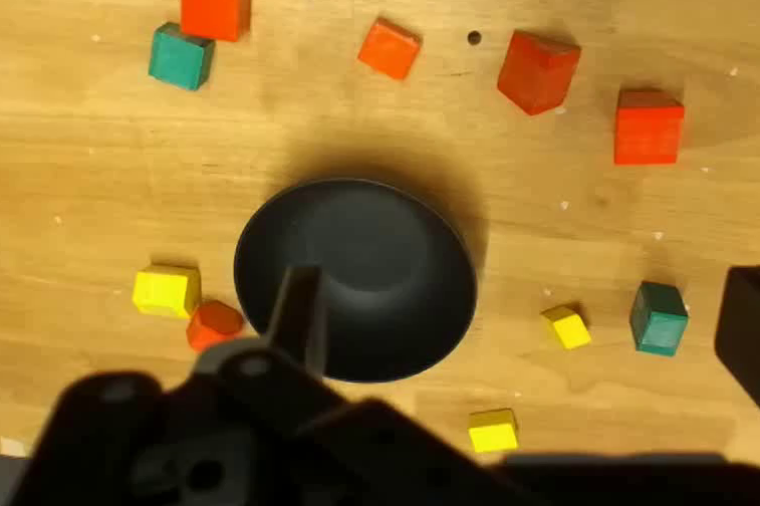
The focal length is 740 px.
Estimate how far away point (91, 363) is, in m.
0.662
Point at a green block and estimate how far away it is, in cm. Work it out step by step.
Pixel: (180, 58)
Edges: (151, 47), (211, 66)
Apparent span = sqrt((211 - 151)**2 + (66 - 47)**2) = 63 px
Actual span ~ 4.0 cm
Distance from the camera = focal length * actual span / apparent span = 740 * 4.0 / 63 = 47.0 cm
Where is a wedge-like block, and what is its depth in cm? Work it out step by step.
Pixel: (538, 72)
Edges: (503, 61), (570, 83)
Apparent span = sqrt((570 - 503)**2 + (83 - 61)**2) = 71 px
Actual span ~ 4.5 cm
Distance from the camera = focal length * actual span / apparent span = 740 * 4.5 / 71 = 46.9 cm
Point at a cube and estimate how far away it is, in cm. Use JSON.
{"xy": [213, 5], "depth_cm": 46.3}
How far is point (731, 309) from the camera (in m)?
0.157
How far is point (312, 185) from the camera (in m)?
0.507
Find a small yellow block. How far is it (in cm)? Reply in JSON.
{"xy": [566, 329], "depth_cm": 56.1}
